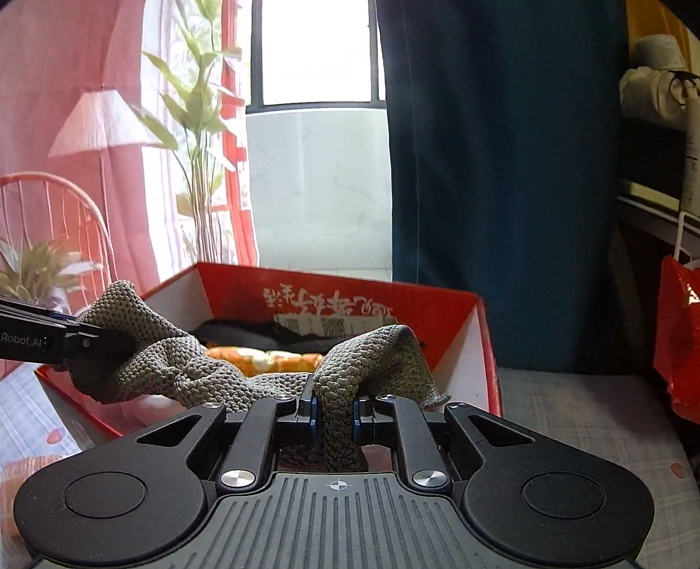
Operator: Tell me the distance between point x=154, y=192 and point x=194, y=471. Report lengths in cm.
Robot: 71.8 cm
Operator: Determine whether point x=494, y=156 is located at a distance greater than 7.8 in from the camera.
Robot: yes
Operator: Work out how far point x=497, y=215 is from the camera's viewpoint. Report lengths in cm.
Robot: 32.4 cm
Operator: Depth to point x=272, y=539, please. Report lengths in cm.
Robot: 4.1 cm
